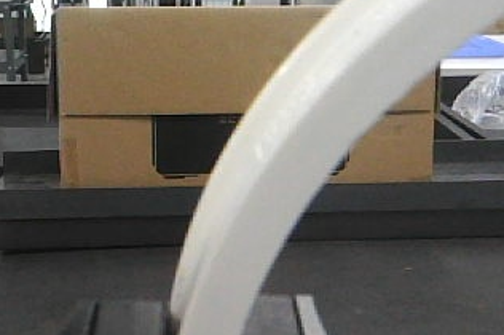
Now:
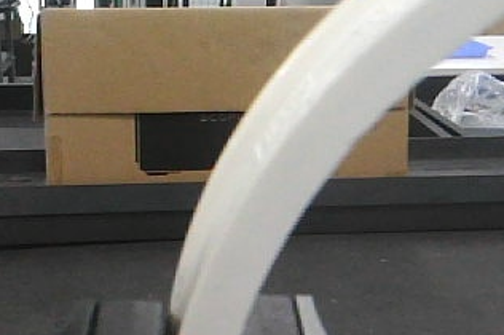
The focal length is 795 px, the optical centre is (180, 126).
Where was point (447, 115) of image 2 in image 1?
[467, 116]
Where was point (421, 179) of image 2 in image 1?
[446, 184]
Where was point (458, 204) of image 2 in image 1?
[485, 210]
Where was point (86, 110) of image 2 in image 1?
[103, 112]
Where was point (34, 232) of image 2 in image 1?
[48, 236]
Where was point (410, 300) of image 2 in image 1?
[437, 310]
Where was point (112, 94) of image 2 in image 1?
[129, 96]
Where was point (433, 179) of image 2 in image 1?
[459, 184]
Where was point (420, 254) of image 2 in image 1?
[446, 262]
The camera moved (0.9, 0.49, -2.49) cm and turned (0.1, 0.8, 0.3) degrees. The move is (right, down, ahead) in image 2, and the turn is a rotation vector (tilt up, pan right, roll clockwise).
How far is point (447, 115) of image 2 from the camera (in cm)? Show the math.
Match in image 1: (467, 116)
Lens distortion: small
With the camera's turn undone = (467, 116) rotated by (-0.1, -0.8, -0.3) degrees = (454, 116)
Parallax in x = 454 - 447 = 7 px, too small to triangulate
Depth ~ 144.4 cm
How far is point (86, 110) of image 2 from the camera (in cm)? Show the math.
Match in image 1: (103, 112)
Lens distortion: small
With the camera's turn undone = (103, 112) rotated by (-0.1, -0.8, -0.3) degrees = (92, 114)
Parallax in x = 92 - 86 = 6 px, too small to triangulate
Depth ~ 94.8 cm
